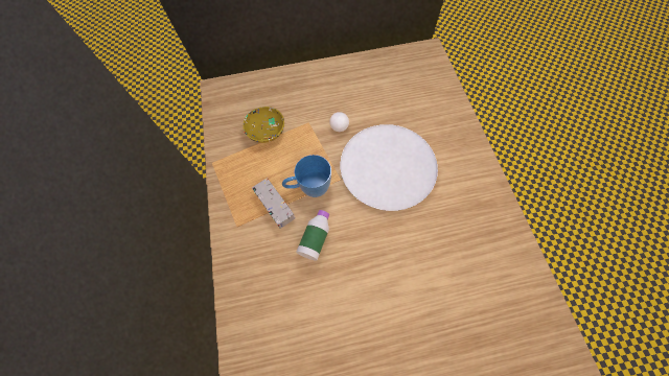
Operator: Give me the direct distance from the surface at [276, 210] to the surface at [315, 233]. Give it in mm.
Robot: 123 millimeters
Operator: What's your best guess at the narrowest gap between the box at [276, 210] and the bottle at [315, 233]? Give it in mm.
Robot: 42 millimeters
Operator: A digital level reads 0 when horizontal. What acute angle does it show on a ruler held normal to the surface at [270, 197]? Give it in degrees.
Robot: 90°
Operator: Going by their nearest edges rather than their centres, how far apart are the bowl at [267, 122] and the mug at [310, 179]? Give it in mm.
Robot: 121 millimeters
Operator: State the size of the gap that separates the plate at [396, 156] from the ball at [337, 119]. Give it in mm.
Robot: 32 millimeters
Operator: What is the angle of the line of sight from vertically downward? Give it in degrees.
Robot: 24°
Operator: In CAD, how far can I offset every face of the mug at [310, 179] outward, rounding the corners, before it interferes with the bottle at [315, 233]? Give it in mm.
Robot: 44 millimeters
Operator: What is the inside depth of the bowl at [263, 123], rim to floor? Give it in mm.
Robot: 37 millimeters
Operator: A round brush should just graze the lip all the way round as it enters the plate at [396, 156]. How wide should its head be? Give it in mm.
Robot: 266 millimeters
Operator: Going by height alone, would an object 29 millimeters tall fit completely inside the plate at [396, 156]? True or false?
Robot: false
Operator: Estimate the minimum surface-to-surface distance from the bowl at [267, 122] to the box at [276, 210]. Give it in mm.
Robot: 109 millimeters
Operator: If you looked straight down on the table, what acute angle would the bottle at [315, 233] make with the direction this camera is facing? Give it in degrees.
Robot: 23°
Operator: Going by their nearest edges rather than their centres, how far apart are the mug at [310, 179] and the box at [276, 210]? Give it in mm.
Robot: 20 millimeters
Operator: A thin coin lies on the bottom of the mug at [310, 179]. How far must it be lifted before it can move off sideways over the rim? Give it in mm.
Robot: 80 millimeters
